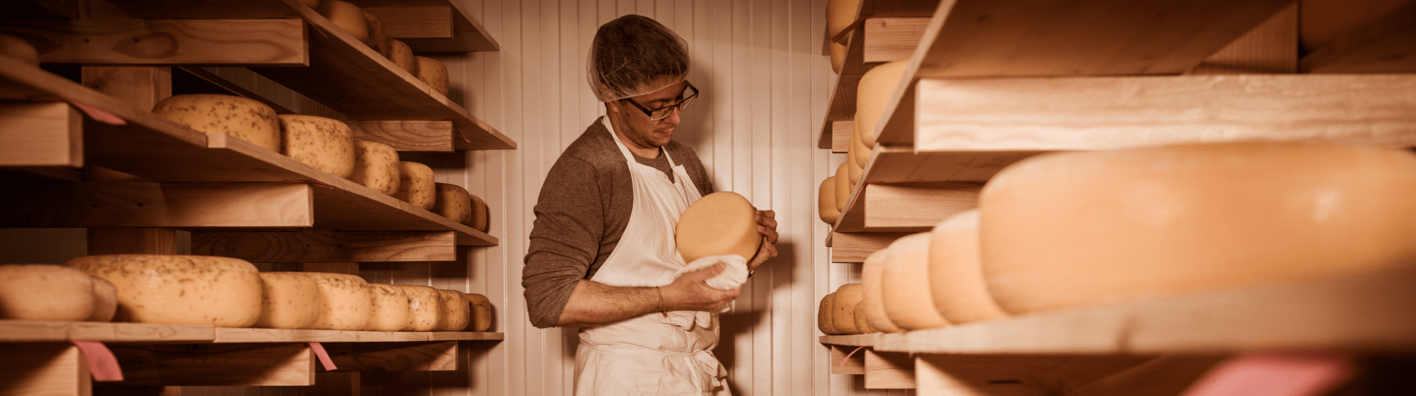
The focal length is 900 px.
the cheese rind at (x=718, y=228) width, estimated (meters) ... 0.17
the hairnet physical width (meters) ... 0.23
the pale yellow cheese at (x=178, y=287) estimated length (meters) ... 0.27
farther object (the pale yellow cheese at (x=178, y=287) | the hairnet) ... hairnet
